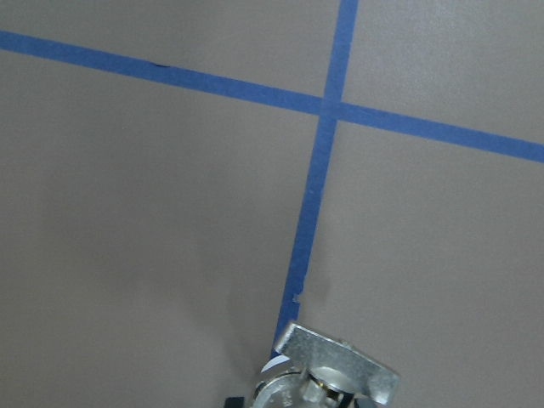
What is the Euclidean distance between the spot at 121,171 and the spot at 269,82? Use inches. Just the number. 3.6
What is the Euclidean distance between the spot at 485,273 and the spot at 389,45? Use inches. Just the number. 5.3
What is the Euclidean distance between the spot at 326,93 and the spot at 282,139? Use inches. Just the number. 1.4
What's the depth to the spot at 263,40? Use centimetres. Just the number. 21.3
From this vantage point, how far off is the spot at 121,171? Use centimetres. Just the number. 20.9
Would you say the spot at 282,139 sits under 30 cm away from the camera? yes
